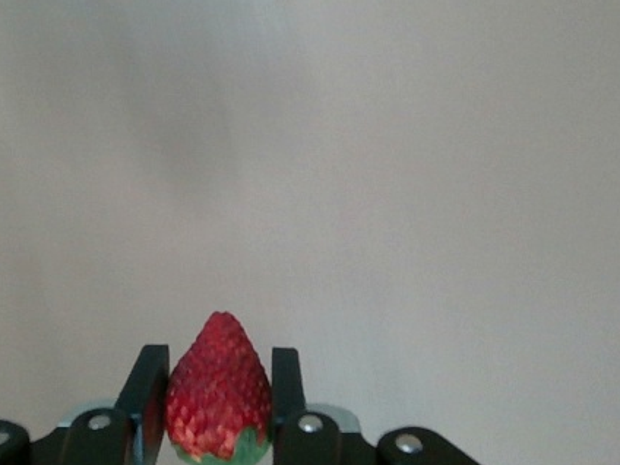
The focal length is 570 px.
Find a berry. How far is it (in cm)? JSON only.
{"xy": [218, 394], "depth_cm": 13.3}
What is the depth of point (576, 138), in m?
0.27
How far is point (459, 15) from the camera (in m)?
0.26
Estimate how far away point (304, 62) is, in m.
0.27
